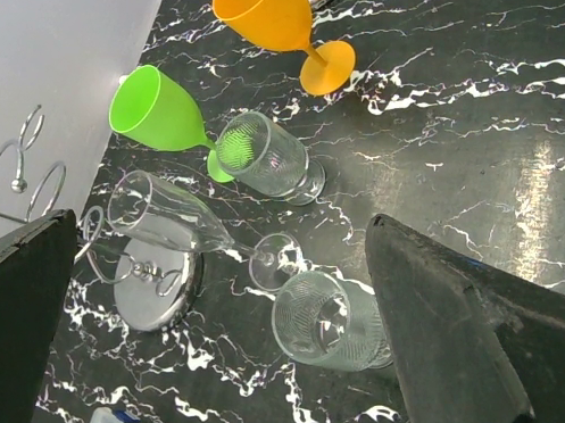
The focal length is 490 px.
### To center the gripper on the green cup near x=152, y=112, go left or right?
Left.

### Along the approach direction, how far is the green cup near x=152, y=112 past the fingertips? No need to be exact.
About 29 cm.

